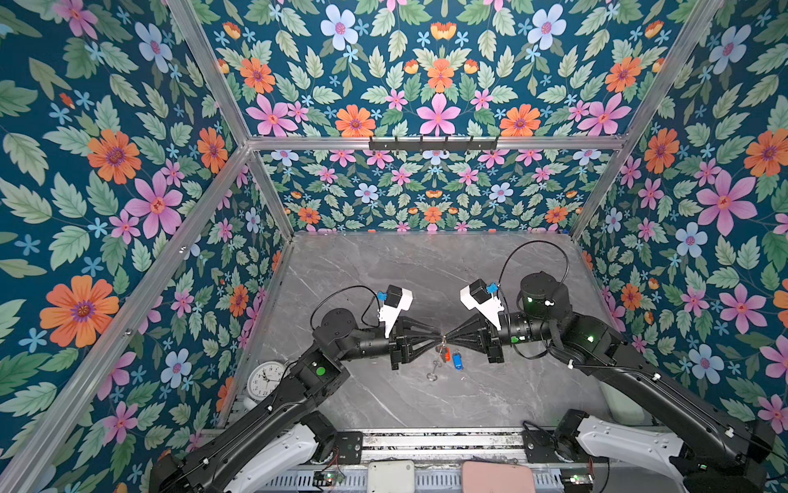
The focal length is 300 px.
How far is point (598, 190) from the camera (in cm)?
107.9
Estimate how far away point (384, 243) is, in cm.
120.1
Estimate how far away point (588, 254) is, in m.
1.197
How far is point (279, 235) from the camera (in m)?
1.230
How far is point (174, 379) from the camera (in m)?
0.707
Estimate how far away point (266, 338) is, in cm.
95.3
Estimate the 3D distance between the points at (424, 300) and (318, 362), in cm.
53.7
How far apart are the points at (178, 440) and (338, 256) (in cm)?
68.4
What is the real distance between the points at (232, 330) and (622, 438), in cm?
102.3
